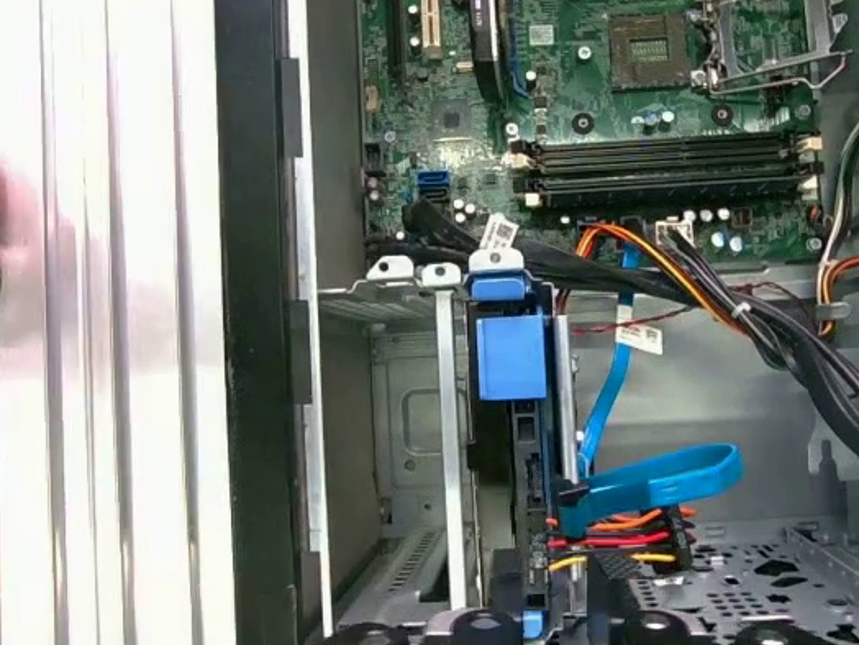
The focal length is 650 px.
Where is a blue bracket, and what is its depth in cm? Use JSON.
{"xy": [692, 473], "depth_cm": 21.0}
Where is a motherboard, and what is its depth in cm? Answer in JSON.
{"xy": [564, 79], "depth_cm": 35.2}
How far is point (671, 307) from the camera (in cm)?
30.6
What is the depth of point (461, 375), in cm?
21.4
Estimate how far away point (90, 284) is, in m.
0.374
